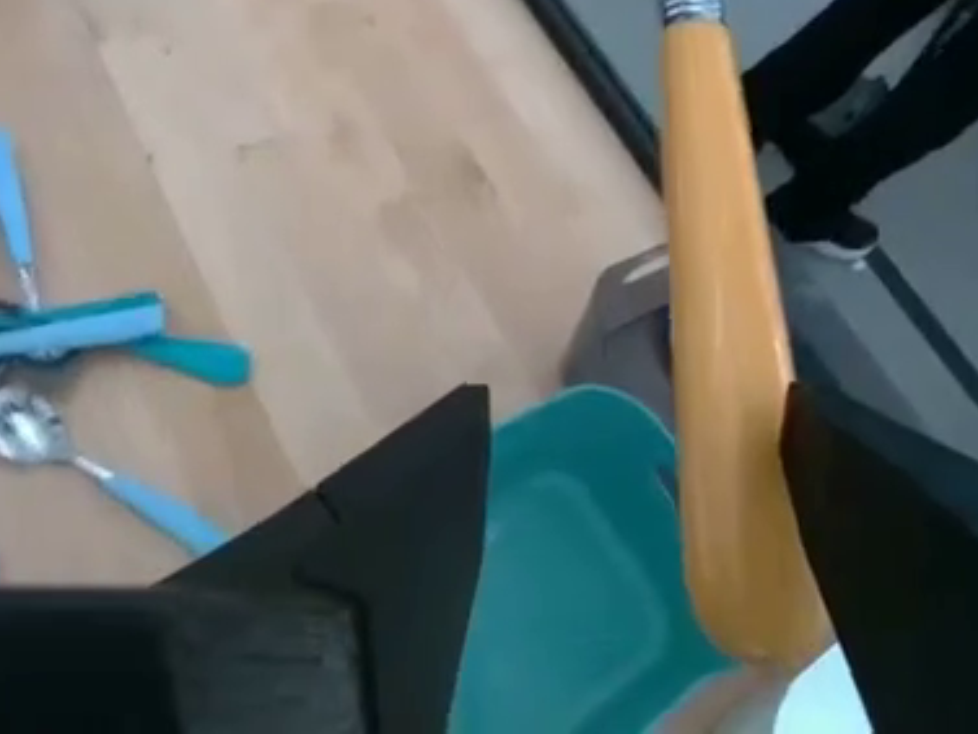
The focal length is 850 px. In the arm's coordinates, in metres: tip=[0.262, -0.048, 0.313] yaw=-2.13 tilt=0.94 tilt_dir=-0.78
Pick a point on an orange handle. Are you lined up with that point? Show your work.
Orange handle: pixel (719, 268)
Going straight down, the gripper lands at: (368, 683)
Offset right in the image: about 0.011 m
Offset up in the image: about 0.020 m
Image right, in the arm's axes = (cos(yaw), sin(yaw)) = (cos(-2.13), sin(-2.13)) = (-0.531, -0.848)
Image up, in the arm's axes = (-sin(yaw), cos(yaw)) = (0.848, -0.531)
Move = offset right * image right + offset up * image up = 0.011 * (-0.531, -0.848) + 0.020 * (0.848, -0.531) = (0.011, -0.020) m
Goal = tip + move = (0.262, -0.048) + (0.011, -0.020) = (0.273, -0.068) m
Length of the move = sqrt(0.011^2 + (-0.020)^2) = 0.023 m
Lined up (within 0.02 m)? 0.023 >= 0.02, so no
